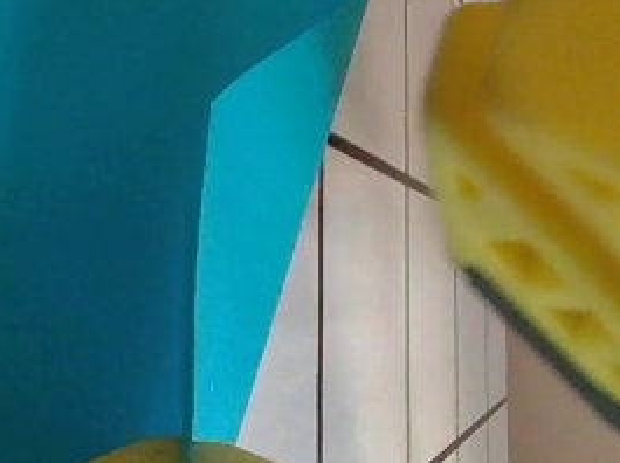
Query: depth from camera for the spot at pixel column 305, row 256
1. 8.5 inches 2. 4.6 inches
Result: 1. 8.5 inches
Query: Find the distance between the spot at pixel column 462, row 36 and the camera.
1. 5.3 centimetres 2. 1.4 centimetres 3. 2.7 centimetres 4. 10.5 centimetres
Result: 4. 10.5 centimetres
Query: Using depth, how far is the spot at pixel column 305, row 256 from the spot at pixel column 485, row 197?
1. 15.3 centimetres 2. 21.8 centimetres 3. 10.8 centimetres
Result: 3. 10.8 centimetres
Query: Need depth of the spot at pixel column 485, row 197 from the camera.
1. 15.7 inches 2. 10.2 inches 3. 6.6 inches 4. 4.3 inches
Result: 4. 4.3 inches
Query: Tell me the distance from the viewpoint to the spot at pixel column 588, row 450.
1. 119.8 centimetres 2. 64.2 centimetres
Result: 2. 64.2 centimetres
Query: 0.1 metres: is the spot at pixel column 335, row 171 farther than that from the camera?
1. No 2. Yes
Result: 2. Yes
